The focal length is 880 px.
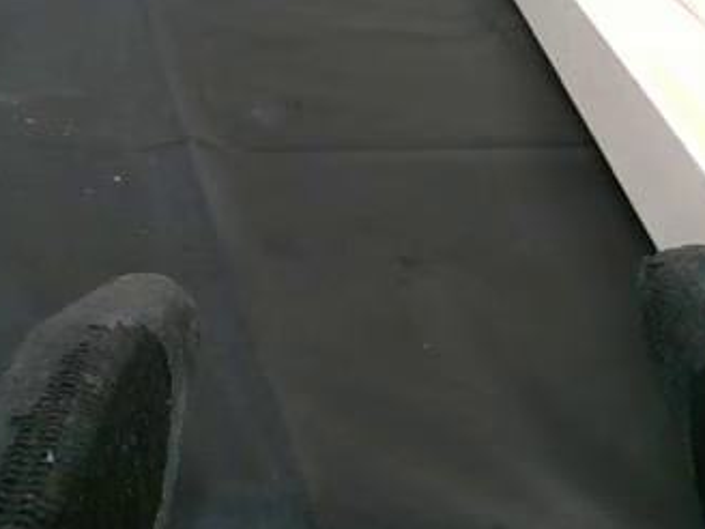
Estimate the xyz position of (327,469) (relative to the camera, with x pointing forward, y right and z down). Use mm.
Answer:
(217, -6, 50)

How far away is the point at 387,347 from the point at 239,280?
0.050 meters

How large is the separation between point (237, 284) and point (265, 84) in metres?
0.128

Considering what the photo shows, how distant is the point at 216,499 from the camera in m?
0.205

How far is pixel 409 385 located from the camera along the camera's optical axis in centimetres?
24.1

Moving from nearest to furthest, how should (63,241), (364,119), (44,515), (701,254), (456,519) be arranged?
(44,515), (701,254), (456,519), (63,241), (364,119)

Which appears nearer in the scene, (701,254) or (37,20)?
(701,254)

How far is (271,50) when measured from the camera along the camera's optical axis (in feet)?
1.280

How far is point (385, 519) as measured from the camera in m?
0.208

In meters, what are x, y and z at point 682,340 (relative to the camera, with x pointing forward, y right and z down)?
(0.087, 0.033, 0.008)

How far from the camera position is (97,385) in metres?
0.073

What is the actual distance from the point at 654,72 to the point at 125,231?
20.0 centimetres

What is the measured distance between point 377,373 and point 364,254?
51 mm

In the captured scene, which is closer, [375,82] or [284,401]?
[284,401]

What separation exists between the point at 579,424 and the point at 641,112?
0.125 meters

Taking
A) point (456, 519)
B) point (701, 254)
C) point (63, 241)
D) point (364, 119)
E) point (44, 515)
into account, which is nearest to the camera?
point (44, 515)

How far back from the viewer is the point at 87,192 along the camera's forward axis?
291 millimetres

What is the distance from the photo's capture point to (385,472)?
0.716 feet

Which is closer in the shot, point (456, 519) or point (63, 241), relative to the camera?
point (456, 519)

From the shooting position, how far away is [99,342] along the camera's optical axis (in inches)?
3.04

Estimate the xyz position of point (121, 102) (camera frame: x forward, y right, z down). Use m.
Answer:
(0.338, -0.090, -0.063)

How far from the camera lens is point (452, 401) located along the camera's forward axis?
237mm

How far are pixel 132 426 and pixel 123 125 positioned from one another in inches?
10.46
